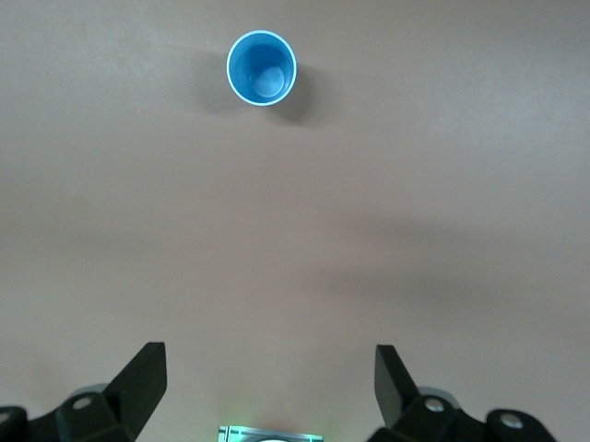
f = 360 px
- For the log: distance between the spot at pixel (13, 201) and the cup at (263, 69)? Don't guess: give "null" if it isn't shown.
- 0.425 m.
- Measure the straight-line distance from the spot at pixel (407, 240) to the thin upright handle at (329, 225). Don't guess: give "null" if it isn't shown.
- null
